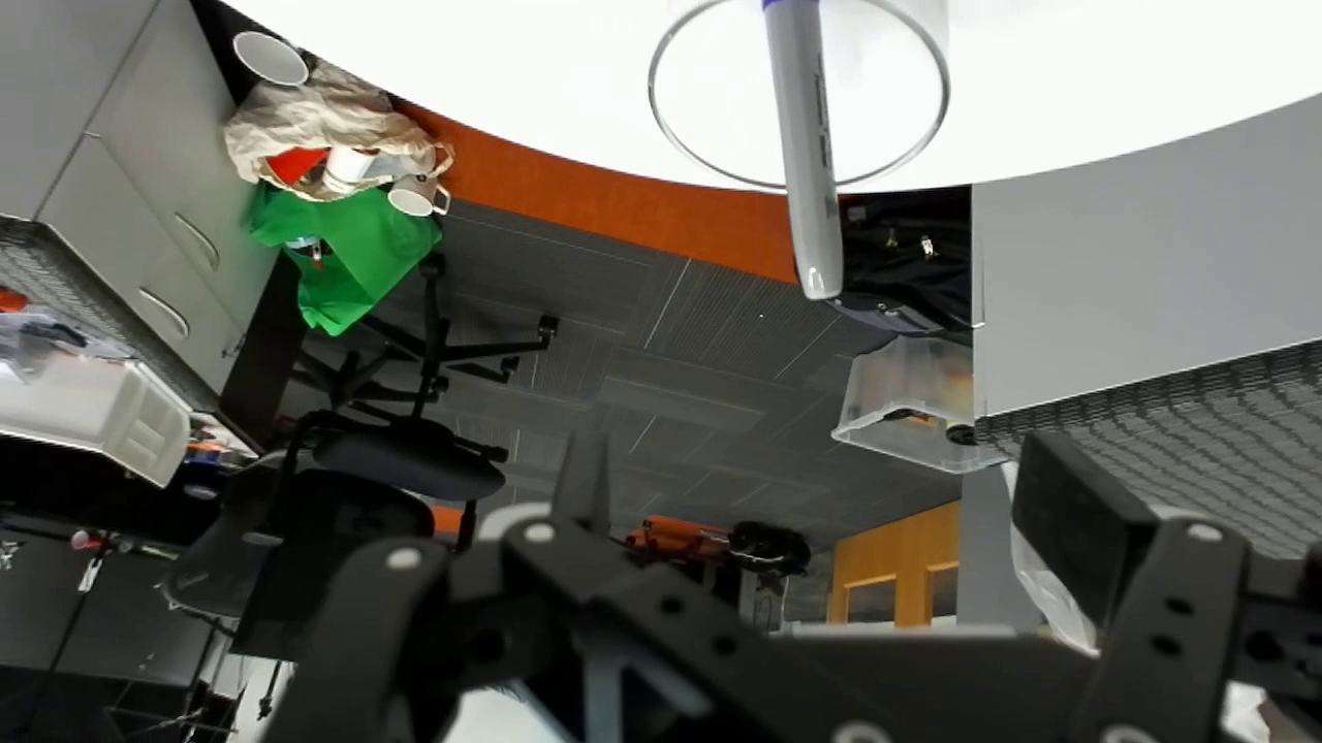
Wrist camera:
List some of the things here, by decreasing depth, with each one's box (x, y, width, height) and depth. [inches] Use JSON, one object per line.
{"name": "black office chair", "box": [291, 253, 267, 164], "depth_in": 113.5}
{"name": "black office chair", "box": [162, 256, 393, 403], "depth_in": 94.6}
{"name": "clear plastic bin", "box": [831, 336, 176, 138], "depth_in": 75.7}
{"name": "green bag", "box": [250, 183, 191, 153], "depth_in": 69.0}
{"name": "white mug", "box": [387, 174, 64, 43], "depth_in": 66.9}
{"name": "white mug", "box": [323, 146, 55, 47], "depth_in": 60.2}
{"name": "white plastic container", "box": [0, 353, 190, 133], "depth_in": 57.2}
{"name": "black backpack", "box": [829, 189, 143, 146], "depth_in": 56.5}
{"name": "beige plastic bag", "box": [223, 61, 231, 140], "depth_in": 55.4}
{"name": "gray cabinet", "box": [35, 0, 243, 392], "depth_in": 50.1}
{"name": "gray cabinet", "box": [0, 0, 156, 219], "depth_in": 43.1}
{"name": "gray cabinet", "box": [973, 97, 349, 319], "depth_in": 37.0}
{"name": "gray marker", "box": [762, 0, 81, 300], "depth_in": 7.6}

